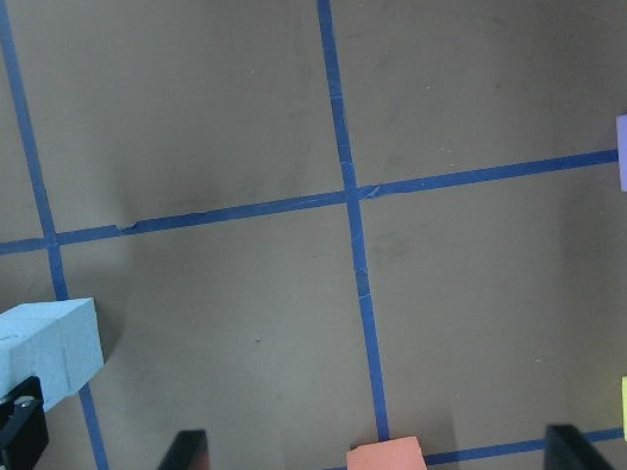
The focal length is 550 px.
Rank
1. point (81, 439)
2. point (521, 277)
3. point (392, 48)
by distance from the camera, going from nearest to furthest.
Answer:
point (392, 48) < point (521, 277) < point (81, 439)

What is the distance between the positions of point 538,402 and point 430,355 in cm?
10.4

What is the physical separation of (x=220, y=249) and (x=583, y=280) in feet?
0.983

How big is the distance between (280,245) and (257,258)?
0.071 feet

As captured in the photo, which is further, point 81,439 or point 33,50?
point 81,439

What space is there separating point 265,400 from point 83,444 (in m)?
0.164

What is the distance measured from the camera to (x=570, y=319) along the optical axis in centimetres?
45.1

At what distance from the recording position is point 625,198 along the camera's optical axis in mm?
433

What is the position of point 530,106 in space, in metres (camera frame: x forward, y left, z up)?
(0.423, -0.169, 0.101)

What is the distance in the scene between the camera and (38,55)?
43.0 cm

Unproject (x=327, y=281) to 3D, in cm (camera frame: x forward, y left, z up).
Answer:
(45.3, -1.2, -3.8)

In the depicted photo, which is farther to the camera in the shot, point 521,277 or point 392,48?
point 521,277

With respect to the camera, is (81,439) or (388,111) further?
(81,439)

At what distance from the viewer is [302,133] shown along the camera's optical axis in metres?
0.433

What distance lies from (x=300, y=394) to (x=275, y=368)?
32 mm

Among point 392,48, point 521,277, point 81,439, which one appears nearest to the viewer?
point 392,48

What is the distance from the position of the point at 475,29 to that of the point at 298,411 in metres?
0.342

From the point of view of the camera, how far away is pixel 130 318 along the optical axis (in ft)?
1.521

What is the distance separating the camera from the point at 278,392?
47.0 cm

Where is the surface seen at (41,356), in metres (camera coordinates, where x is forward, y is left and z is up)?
(0.381, 0.185, -0.083)

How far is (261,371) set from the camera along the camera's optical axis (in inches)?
18.42

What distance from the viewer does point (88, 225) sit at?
17.77 inches

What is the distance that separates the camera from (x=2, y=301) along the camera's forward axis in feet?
1.524
